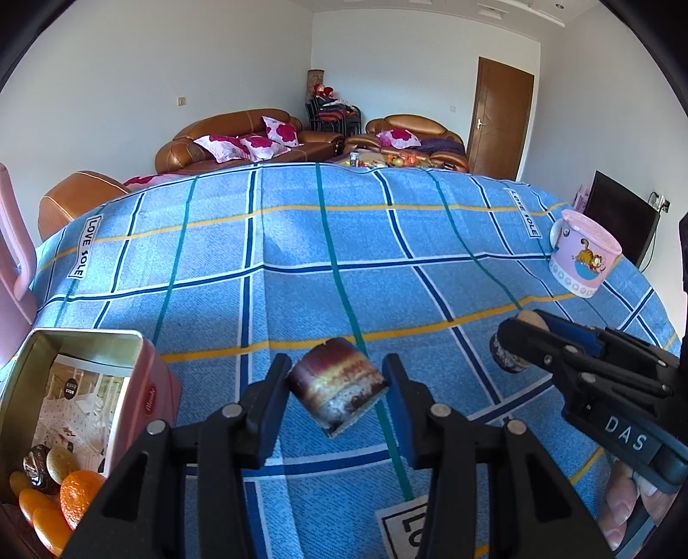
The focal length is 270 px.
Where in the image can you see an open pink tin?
(82,387)

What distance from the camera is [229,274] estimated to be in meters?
0.216

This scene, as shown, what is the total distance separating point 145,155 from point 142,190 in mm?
2209

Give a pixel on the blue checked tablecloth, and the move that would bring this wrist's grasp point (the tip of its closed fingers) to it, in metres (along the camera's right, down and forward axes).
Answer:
(301, 267), offset (-0.030, -0.058, 0.096)

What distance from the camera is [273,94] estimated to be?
2659mm

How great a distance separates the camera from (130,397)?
86 millimetres

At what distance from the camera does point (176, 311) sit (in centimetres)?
18.7

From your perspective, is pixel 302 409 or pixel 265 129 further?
pixel 265 129

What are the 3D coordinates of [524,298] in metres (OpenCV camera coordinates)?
(0.181, 0.004, 0.207)

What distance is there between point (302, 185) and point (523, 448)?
29.8cm

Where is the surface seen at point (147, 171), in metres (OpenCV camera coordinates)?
(-1.661, -1.079, 1.676)

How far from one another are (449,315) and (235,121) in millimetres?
2848

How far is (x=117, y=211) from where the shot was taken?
0.781ft

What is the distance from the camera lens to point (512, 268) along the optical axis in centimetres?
25.1

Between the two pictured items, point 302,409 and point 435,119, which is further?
point 435,119

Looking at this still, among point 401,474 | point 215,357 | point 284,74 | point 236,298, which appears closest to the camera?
point 401,474

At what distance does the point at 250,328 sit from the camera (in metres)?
0.175

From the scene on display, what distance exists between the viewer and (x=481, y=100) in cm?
260.1

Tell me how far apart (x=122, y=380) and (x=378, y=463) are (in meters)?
0.176
